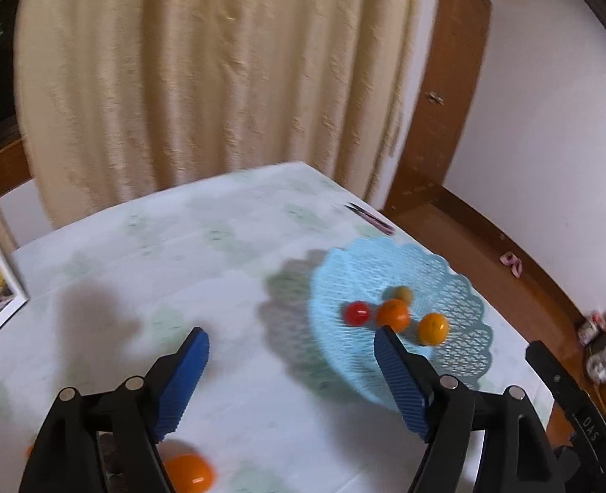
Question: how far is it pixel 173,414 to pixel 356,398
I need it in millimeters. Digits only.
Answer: 197

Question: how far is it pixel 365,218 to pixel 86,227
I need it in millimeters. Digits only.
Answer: 471

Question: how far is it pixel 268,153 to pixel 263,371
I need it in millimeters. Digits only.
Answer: 719

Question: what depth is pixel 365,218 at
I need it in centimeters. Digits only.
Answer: 44.6

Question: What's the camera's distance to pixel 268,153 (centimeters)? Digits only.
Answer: 80.2

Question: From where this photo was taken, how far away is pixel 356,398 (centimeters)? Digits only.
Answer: 21.4

